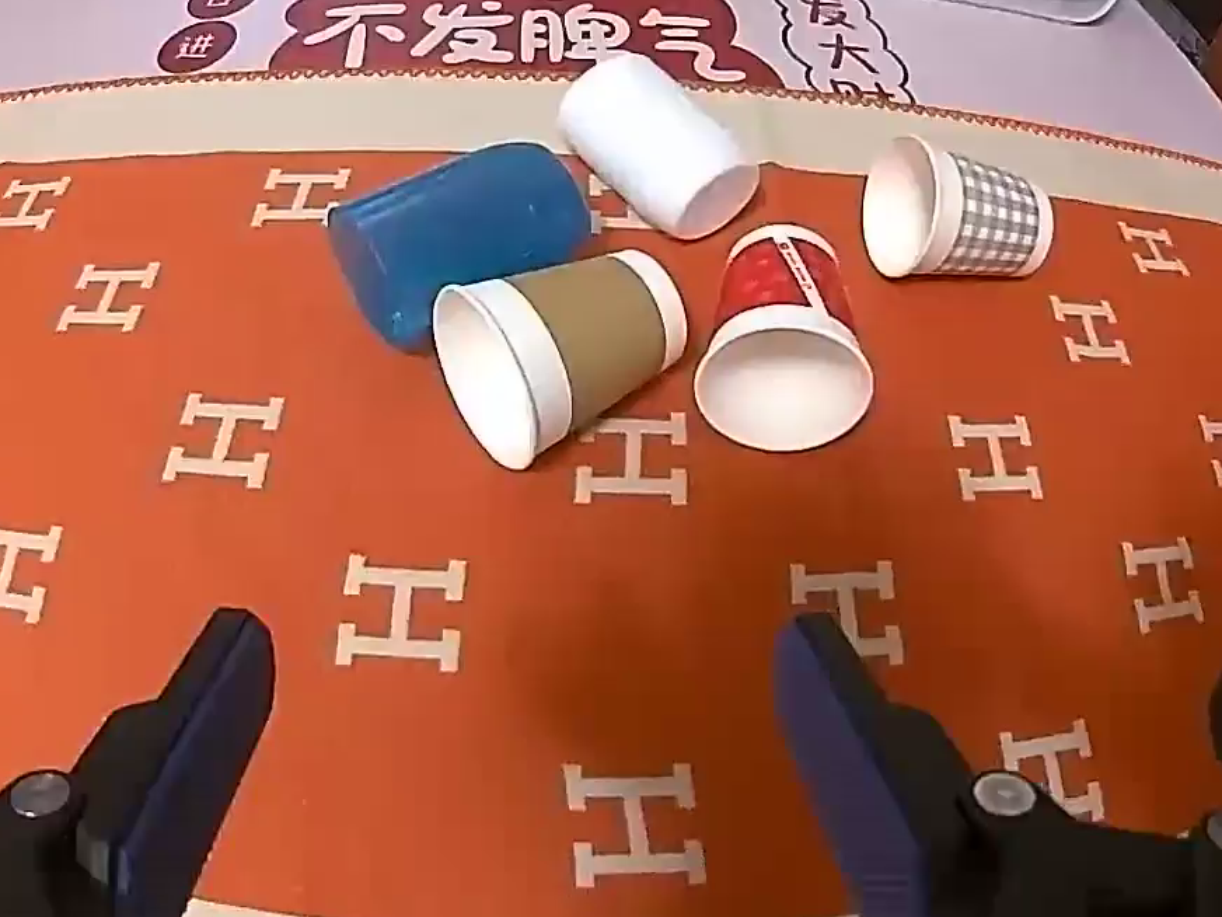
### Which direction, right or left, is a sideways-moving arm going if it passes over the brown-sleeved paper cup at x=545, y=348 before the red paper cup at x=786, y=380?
right

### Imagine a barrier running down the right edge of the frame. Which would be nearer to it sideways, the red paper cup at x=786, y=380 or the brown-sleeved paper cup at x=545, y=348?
the red paper cup

